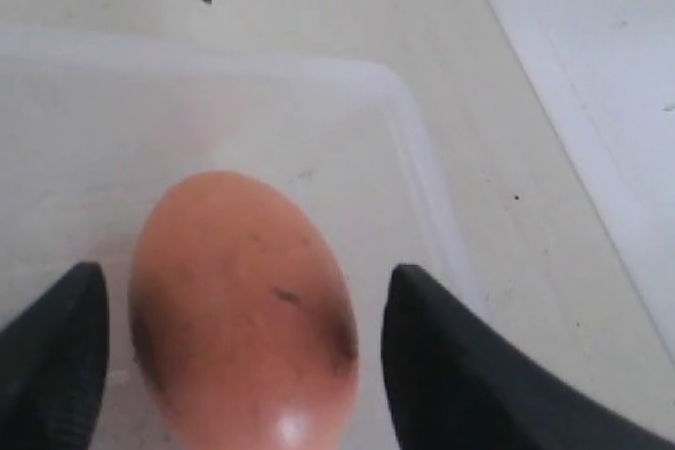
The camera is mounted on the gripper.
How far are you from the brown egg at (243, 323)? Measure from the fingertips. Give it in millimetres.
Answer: 14 millimetres
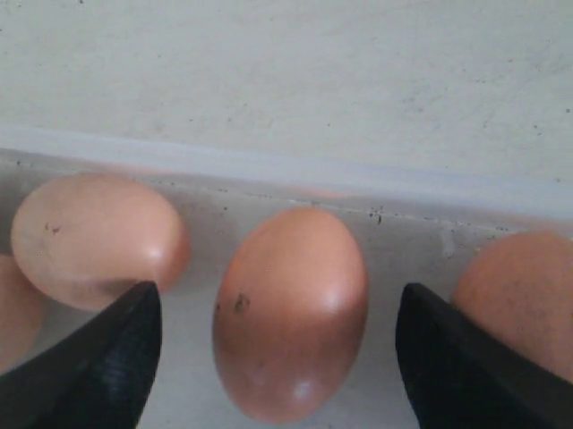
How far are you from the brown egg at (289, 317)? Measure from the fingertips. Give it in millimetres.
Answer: 15 millimetres
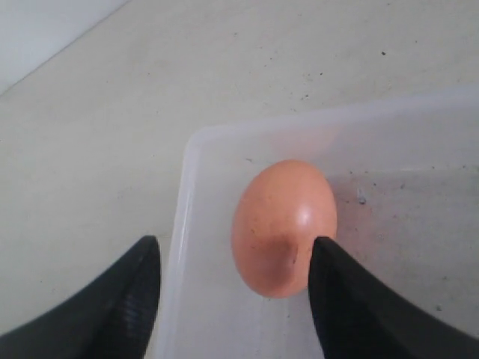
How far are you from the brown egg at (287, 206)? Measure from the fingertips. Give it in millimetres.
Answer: 30 millimetres
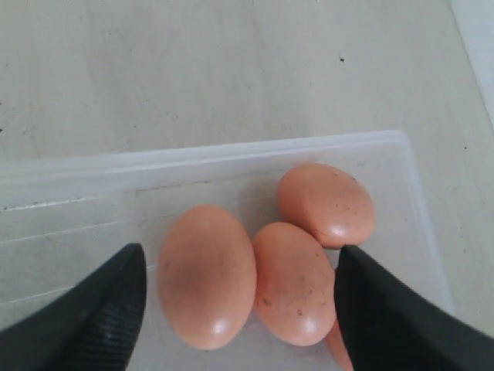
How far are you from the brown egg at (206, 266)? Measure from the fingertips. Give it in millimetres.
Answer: 29 millimetres
